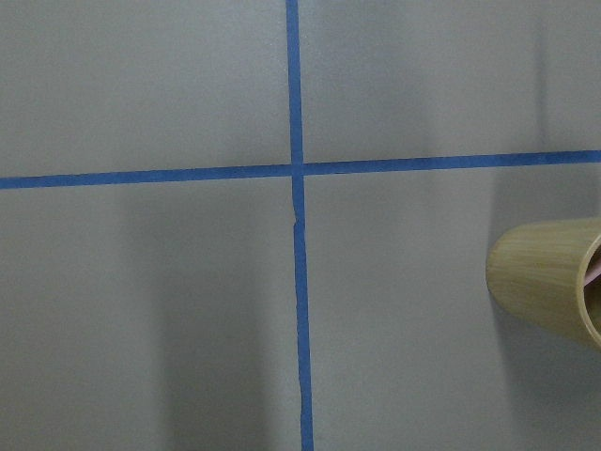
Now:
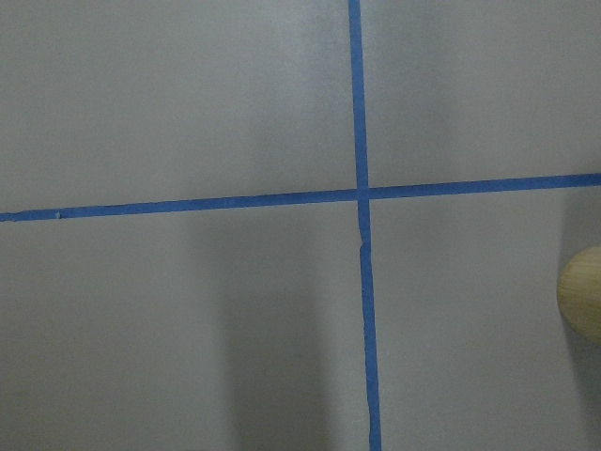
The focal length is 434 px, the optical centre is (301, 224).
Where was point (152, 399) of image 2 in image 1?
[73, 385]
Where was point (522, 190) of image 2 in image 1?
[455, 168]
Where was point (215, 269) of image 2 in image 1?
[142, 246]
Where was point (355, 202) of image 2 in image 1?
[289, 178]
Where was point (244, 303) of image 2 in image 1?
[173, 282]
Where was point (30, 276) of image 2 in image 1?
out of view
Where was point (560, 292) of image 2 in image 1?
[488, 270]
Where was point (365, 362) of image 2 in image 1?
[298, 341]
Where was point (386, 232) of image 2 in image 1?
[320, 209]
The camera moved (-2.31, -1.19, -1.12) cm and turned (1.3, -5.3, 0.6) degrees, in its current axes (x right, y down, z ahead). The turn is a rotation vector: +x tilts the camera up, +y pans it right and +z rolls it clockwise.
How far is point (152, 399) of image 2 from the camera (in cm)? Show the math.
Match in image 1: (73, 385)
Lens distortion: small
Without the rotation = (73, 385) rotated by (-1.3, 5.3, -0.6) degrees = (122, 391)
Disparity in x = 122 - 152 = -30 px
Pixels from centre = 122 - 301 = -179 px
Depth = (focal length * move right - pixels from centre * move ahead) / disparity = (434 * (-2.31) - (-179) * (-1.12)) / (-30) = (-1002.54 - 200.48) / (-30) = -1203.02 / (-30) = 40.1 cm
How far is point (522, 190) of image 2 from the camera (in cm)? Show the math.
Match in image 1: (455, 168)
Lens distortion: small
Without the rotation = (455, 168) rotated by (-1.3, 5.3, -0.6) degrees = (501, 174)
Disparity in x = 501 - 522 = -21 px
Pixels from centre = 501 - 301 = 200 px
Depth = (focal length * move right - pixels from centre * move ahead) / disparity = (434 * (-2.31) - 200 * (-1.12)) / (-21) = (-1002.54 - (-224)) / (-21) = -778.54 / (-21) = 37.1 cm
